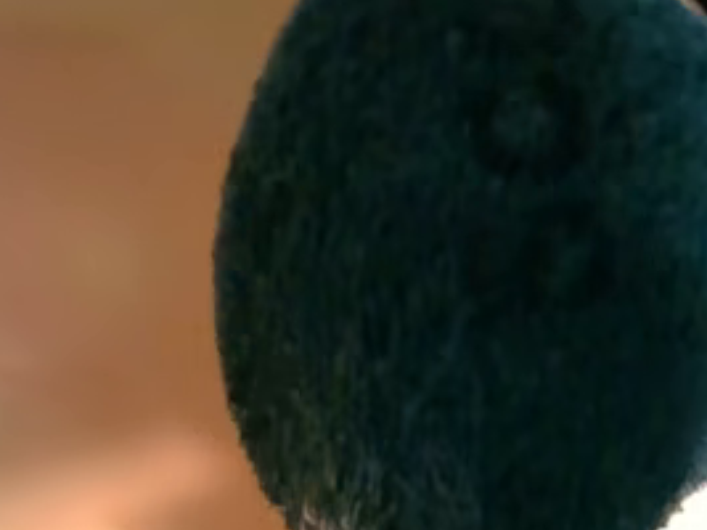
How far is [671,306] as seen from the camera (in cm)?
6.5

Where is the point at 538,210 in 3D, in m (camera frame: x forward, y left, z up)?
(0.067, -0.015, 0.004)

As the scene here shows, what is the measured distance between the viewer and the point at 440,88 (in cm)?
7.0

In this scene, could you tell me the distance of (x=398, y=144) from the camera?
71 mm

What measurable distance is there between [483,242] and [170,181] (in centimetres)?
5.9

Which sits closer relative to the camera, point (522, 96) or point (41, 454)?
point (522, 96)

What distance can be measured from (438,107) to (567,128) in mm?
11

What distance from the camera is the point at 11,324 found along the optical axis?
113 millimetres

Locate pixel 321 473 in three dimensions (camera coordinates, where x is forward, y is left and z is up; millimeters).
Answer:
(73, 3, -18)

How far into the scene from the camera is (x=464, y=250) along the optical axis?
68mm

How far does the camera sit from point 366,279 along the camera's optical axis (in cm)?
7.1

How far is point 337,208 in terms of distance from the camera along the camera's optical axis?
73mm

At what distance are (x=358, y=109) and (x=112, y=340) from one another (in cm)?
5.8

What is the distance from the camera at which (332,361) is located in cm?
7.2

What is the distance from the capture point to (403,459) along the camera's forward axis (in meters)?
0.07

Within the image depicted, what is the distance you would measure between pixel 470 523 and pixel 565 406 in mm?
12

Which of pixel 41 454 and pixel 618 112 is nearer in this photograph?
pixel 618 112

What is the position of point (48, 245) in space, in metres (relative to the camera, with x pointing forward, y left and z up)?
(0.113, 0.037, 0.002)

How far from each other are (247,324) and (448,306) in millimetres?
19
